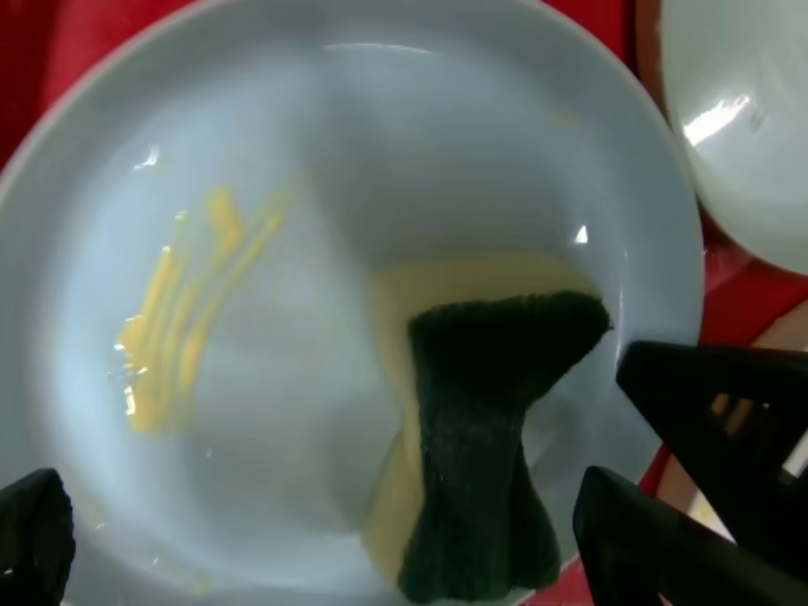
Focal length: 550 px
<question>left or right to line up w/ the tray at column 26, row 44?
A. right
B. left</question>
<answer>B</answer>
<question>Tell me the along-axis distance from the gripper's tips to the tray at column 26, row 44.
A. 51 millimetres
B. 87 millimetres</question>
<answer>A</answer>
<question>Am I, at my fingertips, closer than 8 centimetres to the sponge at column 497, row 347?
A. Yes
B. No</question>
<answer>A</answer>
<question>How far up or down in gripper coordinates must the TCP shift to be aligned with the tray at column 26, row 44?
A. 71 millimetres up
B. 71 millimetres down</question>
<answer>A</answer>
